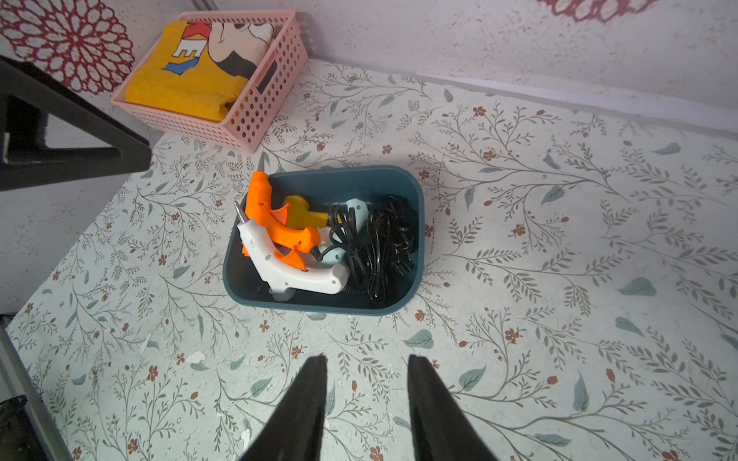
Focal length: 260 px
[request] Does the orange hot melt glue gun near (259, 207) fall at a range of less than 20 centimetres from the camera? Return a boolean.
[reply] false
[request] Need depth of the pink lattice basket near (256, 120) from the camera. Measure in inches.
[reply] About 18.3 inches from the camera.
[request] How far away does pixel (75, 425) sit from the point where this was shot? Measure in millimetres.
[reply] The depth is 369 millimetres.
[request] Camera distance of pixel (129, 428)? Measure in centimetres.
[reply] Around 34.8 centimetres.
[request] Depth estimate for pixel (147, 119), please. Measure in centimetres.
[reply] 54.9 centimetres from the camera.
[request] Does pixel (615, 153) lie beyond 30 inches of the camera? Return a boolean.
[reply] false
